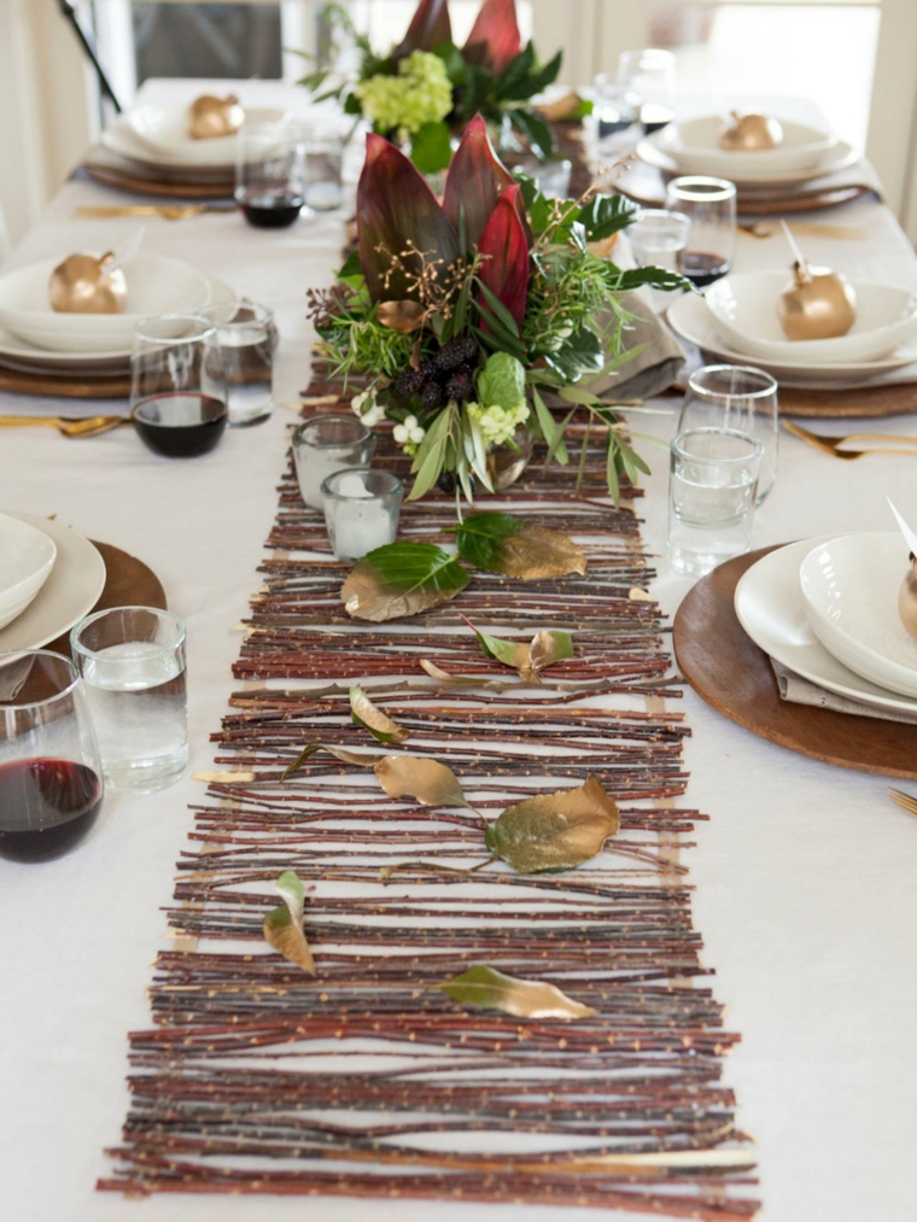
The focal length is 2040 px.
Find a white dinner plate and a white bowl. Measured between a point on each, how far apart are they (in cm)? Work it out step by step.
White dinner plate: pixel (754, 177), depth ≈ 238.7 cm
White bowl: pixel (740, 162), depth ≈ 236.9 cm
Offset across the image ≈ 2.5 cm
Depth offset = 238.7 - 236.9 = 1.8 cm
Total distance = √(offset across the image² + depth offset²) = √(2.5² + 1.8²) = 3.1 cm
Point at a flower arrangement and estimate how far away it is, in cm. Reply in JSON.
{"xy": [478, 310], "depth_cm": 155.1}
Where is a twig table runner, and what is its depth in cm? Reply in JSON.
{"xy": [436, 918], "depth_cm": 121.7}
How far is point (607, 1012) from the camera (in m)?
1.160
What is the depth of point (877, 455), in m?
1.727
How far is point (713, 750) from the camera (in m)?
1.348
